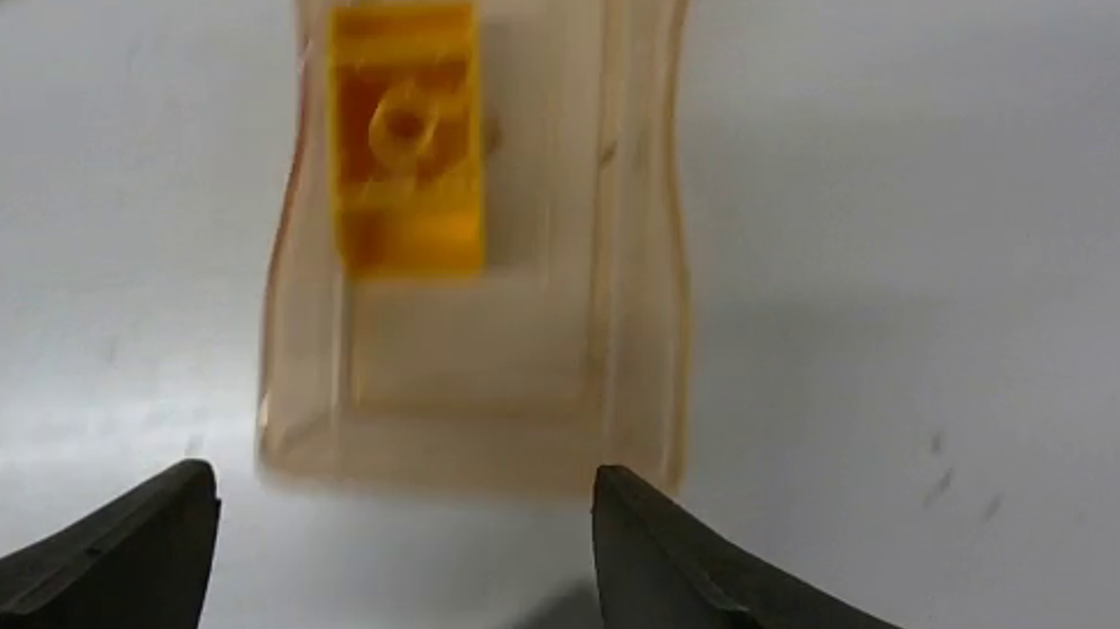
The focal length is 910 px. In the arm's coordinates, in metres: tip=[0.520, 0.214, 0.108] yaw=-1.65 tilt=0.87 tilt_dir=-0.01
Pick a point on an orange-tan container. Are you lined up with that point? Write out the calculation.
Orange-tan container: at (524, 374)
Going straight down, the gripper lands at: (440, 442)
Gap right in the picture ≈ 0.021 m
Gap up in the picture ≈ 0.018 m
Picture right, in the arm's axes = (cos(yaw), sin(yaw)) = (cos(-1.65), sin(-1.65)) = (-0.079, -0.997)
Picture up, in the arm's axes = (-sin(yaw), cos(yaw)) = (0.997, -0.079)
Move = gap right × picture right + gap up × picture up = 0.021 × (-0.079, -0.997) + 0.018 × (0.997, -0.079) = (0.016, -0.022) m
New position = tip + move = (0.520, 0.214) + (0.016, -0.022) = (0.536, 0.192) m
Distance to move = √(0.016² + (-0.022)²) = 0.027 m
Lined up (within 0.02 m)? 0.027 ≥ 0.02, so no
